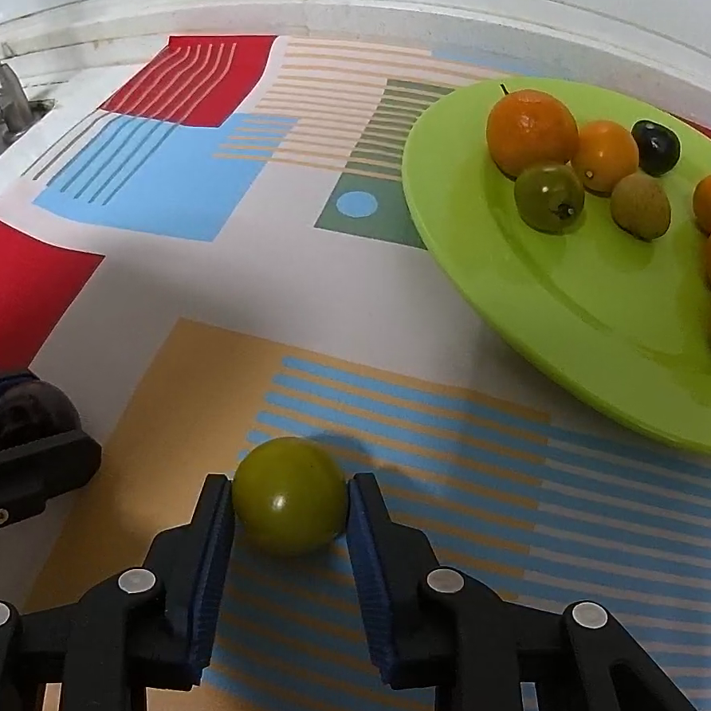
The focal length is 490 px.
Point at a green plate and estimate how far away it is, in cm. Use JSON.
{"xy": [586, 319], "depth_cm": 14.2}
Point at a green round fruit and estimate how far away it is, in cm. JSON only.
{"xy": [291, 502], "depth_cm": 10.6}
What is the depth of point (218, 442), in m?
0.141
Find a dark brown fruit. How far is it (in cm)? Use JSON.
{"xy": [28, 414], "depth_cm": 12.6}
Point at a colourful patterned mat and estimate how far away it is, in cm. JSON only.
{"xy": [155, 183], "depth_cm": 21.8}
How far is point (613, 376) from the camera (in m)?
0.121
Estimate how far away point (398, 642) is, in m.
0.067
